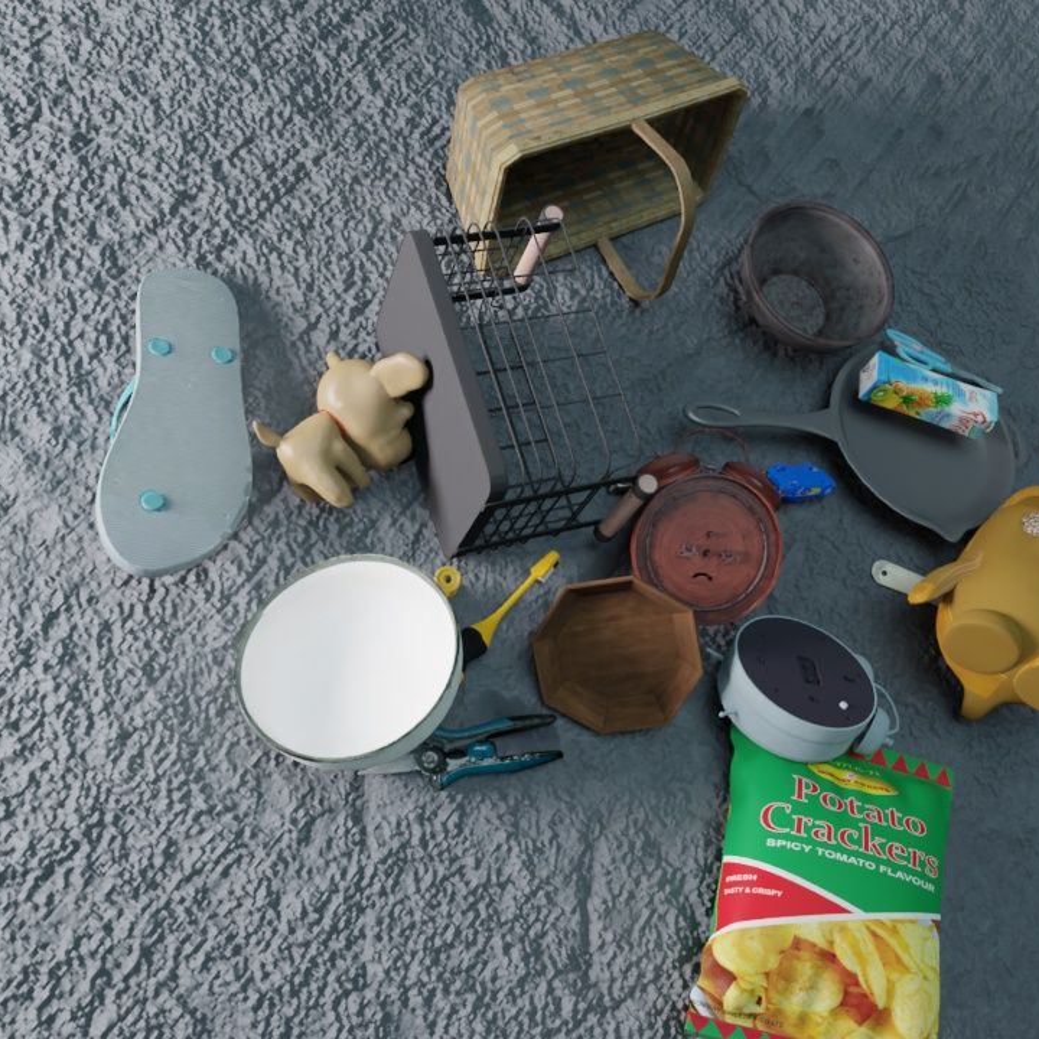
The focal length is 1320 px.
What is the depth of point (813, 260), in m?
1.164
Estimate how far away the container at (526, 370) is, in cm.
99.9
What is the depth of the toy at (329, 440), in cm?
97.7
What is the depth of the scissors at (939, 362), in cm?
122.5
